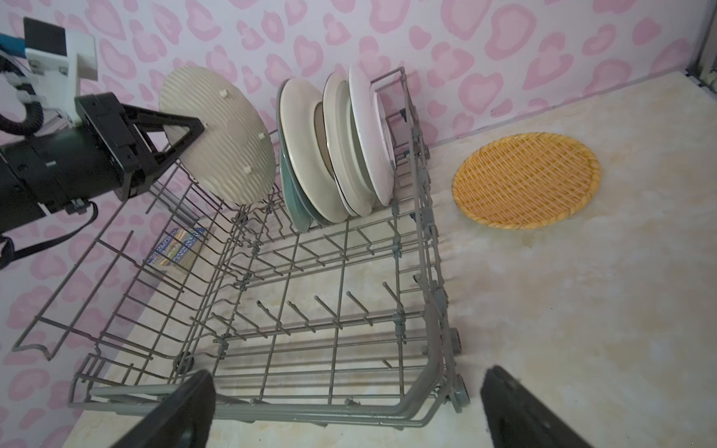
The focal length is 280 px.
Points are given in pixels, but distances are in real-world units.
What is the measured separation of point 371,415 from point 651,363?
261mm

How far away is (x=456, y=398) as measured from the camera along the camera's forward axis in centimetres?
27.3

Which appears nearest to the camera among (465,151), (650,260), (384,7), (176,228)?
(650,260)

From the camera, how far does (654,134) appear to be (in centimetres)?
38.4

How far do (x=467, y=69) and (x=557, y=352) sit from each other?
0.43m

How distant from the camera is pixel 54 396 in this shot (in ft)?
1.86

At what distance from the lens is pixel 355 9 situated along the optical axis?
0.45m

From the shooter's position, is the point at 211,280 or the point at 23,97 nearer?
the point at 23,97

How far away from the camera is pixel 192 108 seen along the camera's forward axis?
1.037ft

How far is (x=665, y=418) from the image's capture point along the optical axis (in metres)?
0.23

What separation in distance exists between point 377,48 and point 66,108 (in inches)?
17.04

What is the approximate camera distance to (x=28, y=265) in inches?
22.49

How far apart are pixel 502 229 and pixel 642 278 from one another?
0.462ft

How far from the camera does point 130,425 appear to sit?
47.0 centimetres

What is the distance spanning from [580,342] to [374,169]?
27.7 cm

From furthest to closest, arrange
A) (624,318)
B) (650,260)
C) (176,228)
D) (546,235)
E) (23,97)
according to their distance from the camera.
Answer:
(176,228)
(546,235)
(650,260)
(624,318)
(23,97)

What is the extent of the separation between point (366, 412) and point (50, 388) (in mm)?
814

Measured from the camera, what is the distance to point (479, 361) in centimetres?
30.8

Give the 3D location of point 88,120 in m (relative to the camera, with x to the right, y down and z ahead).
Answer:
(-0.225, -0.080, 0.218)

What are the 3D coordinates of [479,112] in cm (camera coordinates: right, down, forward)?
(23.2, -20.0, 54.4)

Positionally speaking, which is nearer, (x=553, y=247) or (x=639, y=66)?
(x=553, y=247)

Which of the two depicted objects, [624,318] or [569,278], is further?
[569,278]

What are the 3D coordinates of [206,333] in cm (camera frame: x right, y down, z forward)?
(-28.3, 19.1, 49.3)
